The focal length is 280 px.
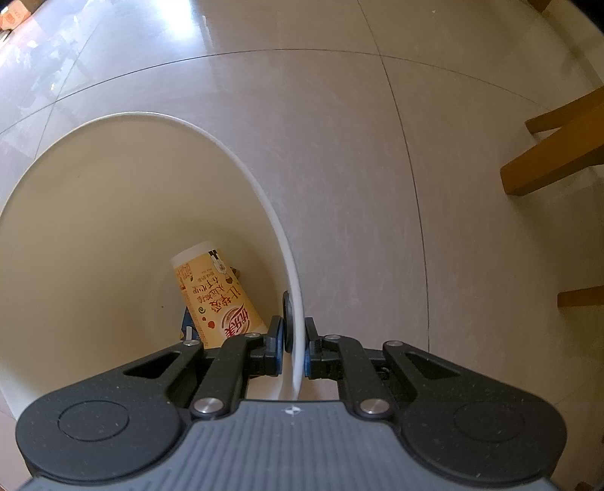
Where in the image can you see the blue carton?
(187, 325)

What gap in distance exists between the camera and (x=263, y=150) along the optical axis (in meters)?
0.40

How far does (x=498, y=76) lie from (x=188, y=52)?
0.80 meters

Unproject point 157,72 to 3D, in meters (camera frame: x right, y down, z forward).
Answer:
(-0.271, -0.356, 0.428)

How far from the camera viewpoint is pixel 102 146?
11.9 cm

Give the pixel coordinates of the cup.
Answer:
(215, 295)

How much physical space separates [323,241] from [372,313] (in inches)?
4.85

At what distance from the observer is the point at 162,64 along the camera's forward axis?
434 millimetres

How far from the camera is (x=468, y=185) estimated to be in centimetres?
41.3

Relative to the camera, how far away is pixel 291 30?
460mm

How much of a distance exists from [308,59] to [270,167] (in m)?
0.26

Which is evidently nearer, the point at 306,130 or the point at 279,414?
the point at 279,414

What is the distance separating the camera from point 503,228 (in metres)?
0.40

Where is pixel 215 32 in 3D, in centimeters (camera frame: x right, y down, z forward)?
(-16.7, -47.5, 45.2)

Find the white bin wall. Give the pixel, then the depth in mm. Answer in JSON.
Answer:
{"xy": [114, 189], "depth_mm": 151}

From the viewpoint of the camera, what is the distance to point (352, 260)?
1.250 feet

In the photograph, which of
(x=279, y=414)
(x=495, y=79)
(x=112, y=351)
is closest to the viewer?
(x=279, y=414)

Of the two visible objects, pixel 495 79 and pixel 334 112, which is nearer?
pixel 334 112

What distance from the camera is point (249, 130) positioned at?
16.10 inches

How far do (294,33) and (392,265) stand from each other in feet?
1.67
